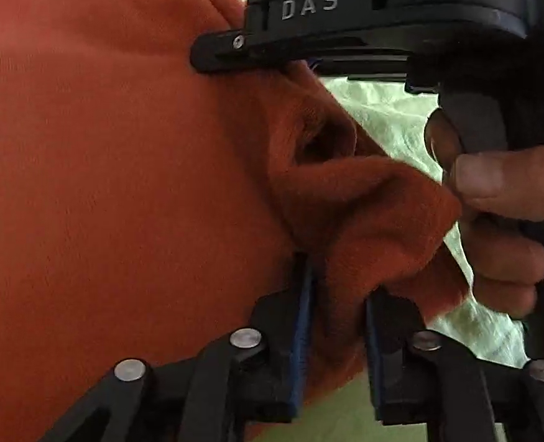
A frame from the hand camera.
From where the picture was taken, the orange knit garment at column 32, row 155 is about 5 inches away.
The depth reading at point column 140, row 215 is 5 inches.
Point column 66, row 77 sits 5 inches from the camera.
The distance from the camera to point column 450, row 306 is 5 inches.
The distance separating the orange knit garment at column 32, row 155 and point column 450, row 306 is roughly 7 inches.
